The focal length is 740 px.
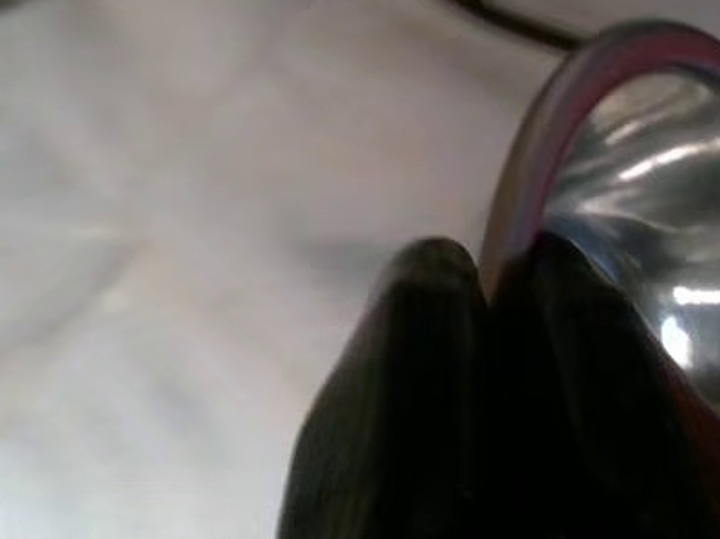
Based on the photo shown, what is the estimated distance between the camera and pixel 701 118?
144 mm

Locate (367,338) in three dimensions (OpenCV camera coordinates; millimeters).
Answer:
(1, 7, 73)

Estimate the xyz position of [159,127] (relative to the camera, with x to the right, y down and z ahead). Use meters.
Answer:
(-0.194, -0.140, 0.731)

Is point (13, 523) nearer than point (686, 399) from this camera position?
No

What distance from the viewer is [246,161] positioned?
0.727m

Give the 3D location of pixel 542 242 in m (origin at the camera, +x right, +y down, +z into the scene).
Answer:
(0.023, -0.003, 0.092)

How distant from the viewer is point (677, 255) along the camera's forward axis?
159mm

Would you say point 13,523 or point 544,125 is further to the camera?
point 13,523

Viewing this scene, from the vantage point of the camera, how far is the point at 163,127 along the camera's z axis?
731 millimetres

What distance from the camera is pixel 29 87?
29.15 inches

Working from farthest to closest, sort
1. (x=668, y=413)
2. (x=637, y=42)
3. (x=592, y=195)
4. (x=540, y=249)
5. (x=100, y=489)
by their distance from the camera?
(x=100, y=489) > (x=592, y=195) > (x=637, y=42) > (x=540, y=249) > (x=668, y=413)

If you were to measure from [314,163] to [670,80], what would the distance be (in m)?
0.606

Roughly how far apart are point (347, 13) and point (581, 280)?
0.699 metres

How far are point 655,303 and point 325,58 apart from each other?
617 mm

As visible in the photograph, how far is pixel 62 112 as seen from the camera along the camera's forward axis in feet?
2.414

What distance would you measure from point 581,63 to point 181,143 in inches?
25.98

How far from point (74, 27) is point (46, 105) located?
8.3 centimetres

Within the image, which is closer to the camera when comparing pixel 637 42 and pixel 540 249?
pixel 540 249

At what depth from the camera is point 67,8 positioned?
2.437 feet

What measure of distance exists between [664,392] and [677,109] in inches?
3.71

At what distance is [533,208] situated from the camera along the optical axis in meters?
0.091

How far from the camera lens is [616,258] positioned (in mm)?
155

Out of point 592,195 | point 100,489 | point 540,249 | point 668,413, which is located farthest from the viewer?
point 100,489
